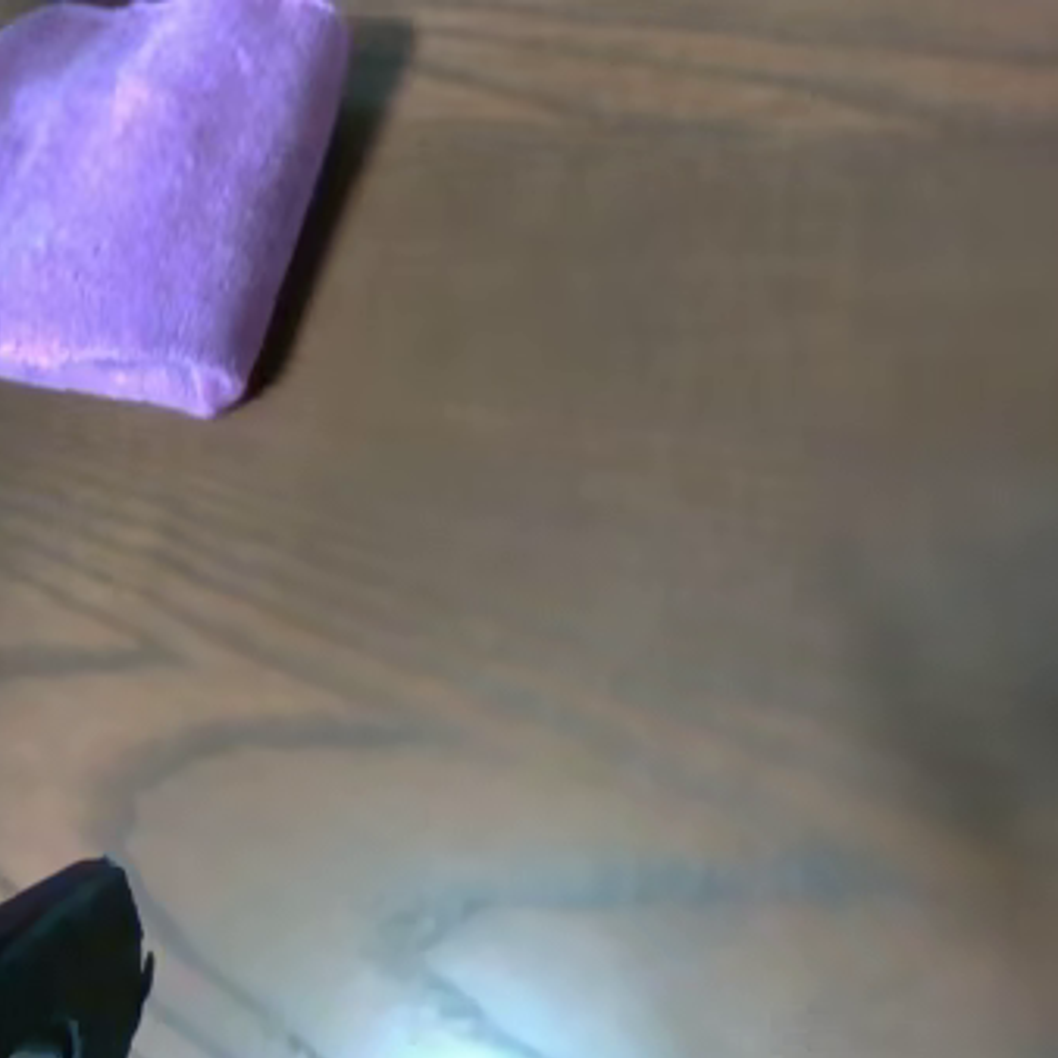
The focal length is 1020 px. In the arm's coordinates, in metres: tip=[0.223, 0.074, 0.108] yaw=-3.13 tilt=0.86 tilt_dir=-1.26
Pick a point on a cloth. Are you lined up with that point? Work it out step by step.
Cloth: at (48, 223)
Where the gripper would land if lowered straight down: (801, 952)
Offset right in the image ≈ -0.195 m
Offset up in the image ≈ 0.191 m
Image right, in the arm's axes = (cos(yaw), sin(yaw)) = (cos(-3.13), sin(-3.13)) = (-1.000, -0.012)
Image up, in the arm's axes = (-sin(yaw), cos(yaw)) = (0.012, -1.000)
Move = offset right × image right + offset up × image up = -0.195 × (-1.000, -0.012) + 0.191 × (0.012, -1.000) = (0.197, -0.189) m
Target = tip + move = (0.223, 0.074) + (0.197, -0.189) = (0.420, -0.115) m
Length of the move = √(0.197² + (-0.189)²) = 0.273 m
Lined up (within 0.02 m)? 0.273 ≥ 0.02, so no
